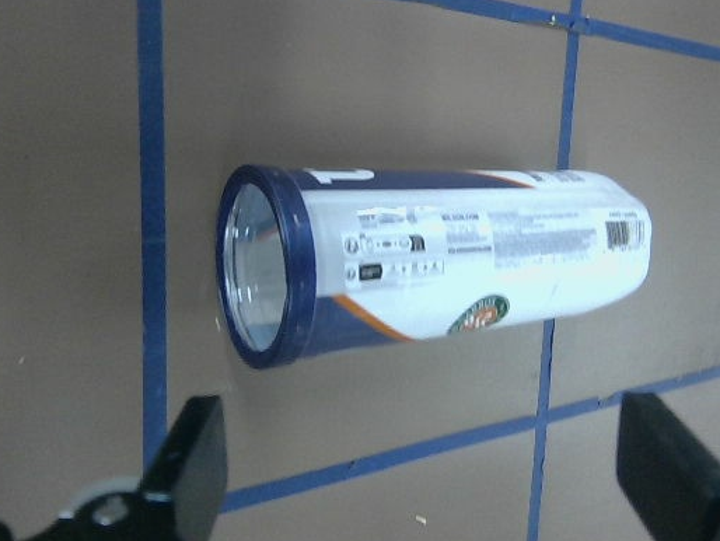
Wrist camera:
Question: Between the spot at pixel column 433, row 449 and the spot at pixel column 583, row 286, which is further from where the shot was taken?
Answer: The spot at pixel column 433, row 449.

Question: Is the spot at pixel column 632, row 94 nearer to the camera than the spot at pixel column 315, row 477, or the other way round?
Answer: The spot at pixel column 315, row 477 sits closer.

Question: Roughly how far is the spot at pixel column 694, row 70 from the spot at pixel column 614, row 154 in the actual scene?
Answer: Best guess: 3.9 in.

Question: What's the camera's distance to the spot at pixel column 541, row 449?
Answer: Roughly 16.6 in from the viewpoint.

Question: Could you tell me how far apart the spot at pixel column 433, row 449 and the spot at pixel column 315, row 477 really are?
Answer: My estimate is 2.9 in.

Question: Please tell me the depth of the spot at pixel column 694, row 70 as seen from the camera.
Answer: It's 17.4 in away.

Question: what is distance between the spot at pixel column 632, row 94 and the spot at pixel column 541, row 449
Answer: Approximately 9.2 in.

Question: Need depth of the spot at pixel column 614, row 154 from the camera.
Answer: 16.3 in or so.

